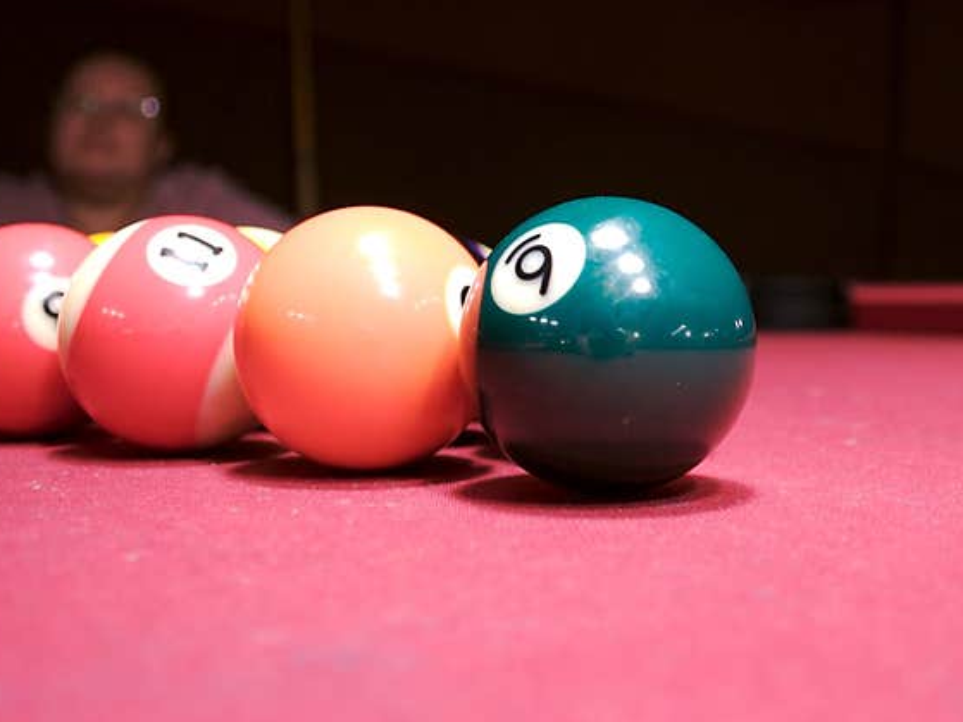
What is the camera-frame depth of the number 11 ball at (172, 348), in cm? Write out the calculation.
Edge pixels: (162, 216), (162, 451)
Actual size parallel to the image plane ≈ 5.2 cm
Size in the image = 451 - 216 = 235 px
Focal length ≈ 1890 px
Depth = focal length × actual size / size in the image = 1890 × 5.2 / 235 = 41.8 cm
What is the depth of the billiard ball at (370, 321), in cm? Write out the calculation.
Edge pixels: (355, 206), (355, 470)
Actual size parallel to the image plane ≈ 5.5 cm
Size in the image = 470 - 206 = 264 px
Depth = focal length × actual size / size in the image = 1890 × 5.5 / 264 = 39.4 cm
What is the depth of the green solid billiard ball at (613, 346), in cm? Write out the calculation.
Edge pixels: (616, 196), (616, 494)
Actual size parallel to the image plane ≈ 5.9 cm
Size in the image = 494 - 196 = 298 px
Depth = focal length × actual size / size in the image = 1890 × 5.9 / 298 = 37.4 cm
